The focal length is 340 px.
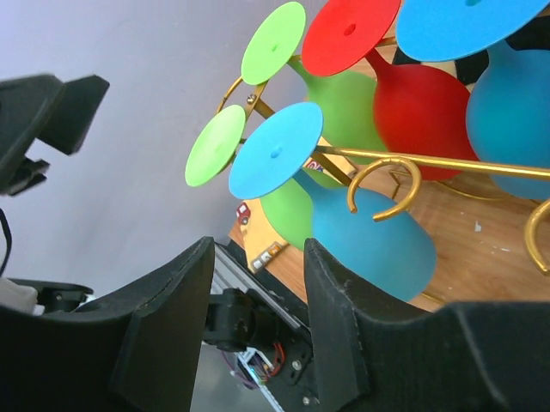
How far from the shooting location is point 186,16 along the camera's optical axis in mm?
643

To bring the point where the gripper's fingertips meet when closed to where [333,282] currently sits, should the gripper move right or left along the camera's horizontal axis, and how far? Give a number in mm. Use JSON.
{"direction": "right", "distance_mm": 24}

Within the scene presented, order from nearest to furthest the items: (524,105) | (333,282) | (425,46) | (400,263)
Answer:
(333,282)
(425,46)
(524,105)
(400,263)

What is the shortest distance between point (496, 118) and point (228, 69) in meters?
0.615

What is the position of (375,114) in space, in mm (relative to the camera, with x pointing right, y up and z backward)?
(87, 76, -282)

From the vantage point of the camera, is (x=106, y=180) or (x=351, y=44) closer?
(x=351, y=44)

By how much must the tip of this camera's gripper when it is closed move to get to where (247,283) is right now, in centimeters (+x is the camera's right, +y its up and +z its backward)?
(-4.6, -14.5, -54.0)

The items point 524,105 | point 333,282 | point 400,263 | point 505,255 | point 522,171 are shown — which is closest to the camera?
point 333,282

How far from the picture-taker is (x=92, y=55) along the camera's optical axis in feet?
1.903

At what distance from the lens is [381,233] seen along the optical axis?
0.236m

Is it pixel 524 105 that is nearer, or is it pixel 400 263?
pixel 524 105

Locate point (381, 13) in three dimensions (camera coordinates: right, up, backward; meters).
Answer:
(0.065, 0.115, -0.199)

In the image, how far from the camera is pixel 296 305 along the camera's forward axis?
59.3cm

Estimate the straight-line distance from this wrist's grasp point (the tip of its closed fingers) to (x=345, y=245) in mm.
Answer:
108

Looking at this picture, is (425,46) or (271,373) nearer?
(425,46)

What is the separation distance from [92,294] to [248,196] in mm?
472

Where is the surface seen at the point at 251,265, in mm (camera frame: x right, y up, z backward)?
(-42, -124, -673)

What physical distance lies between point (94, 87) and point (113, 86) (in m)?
0.378

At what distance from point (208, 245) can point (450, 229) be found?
415 mm

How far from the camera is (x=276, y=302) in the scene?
615mm

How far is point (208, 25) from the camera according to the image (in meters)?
0.670

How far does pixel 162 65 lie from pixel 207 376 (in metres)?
0.623

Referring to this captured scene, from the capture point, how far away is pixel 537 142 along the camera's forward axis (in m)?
0.201

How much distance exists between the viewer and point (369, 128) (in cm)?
32.6

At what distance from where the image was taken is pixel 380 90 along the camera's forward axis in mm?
259

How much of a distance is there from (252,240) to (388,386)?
65.7 cm

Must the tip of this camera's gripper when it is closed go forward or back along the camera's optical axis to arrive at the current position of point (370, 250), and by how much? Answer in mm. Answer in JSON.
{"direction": "forward", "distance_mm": 88}
